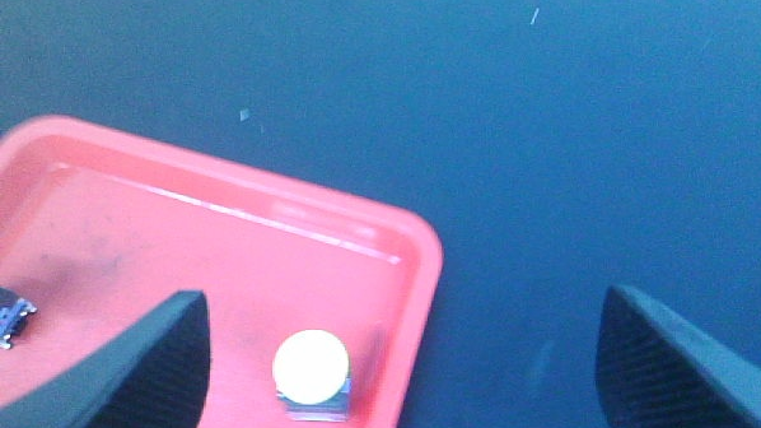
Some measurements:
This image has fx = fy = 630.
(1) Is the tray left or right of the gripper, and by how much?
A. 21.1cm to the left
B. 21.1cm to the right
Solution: A. 21.1cm to the left
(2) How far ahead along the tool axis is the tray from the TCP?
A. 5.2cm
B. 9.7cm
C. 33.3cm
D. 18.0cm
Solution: C. 33.3cm
